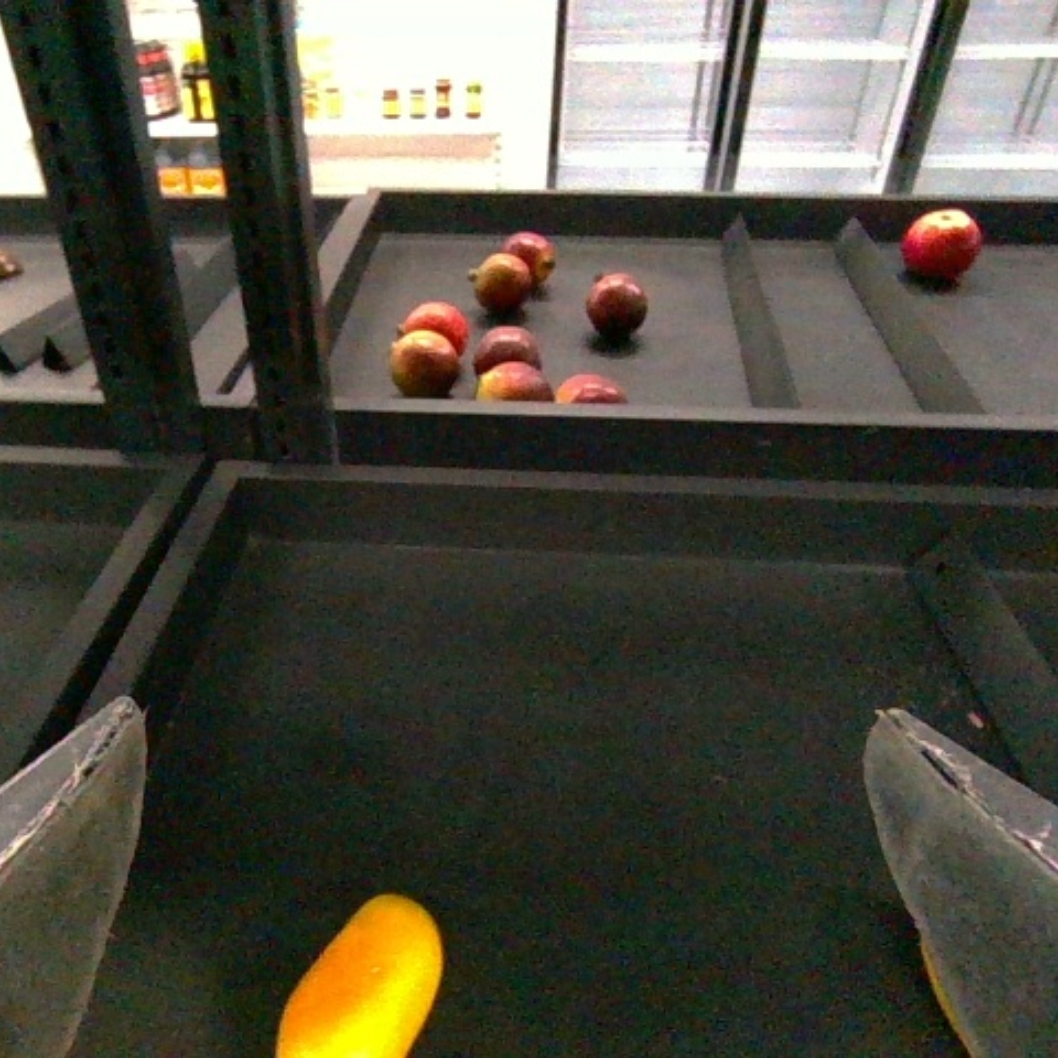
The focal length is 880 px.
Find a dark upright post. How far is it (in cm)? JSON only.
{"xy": [261, 219], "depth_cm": 70.3}
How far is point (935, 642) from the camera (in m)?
0.705
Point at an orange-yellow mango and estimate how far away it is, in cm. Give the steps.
Location: (364, 979)
Edges: (314, 963), (426, 1019)
Apparent size = sqrt((426 - 314)^2 + (1019 - 963)^2) = 125 px
Actual size: about 6.5 cm
Distance from the camera = focal length * actual size / apparent size = 880 * 6.5 / 125 = 45.8 cm
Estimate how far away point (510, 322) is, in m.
1.208
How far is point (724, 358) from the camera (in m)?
1.100
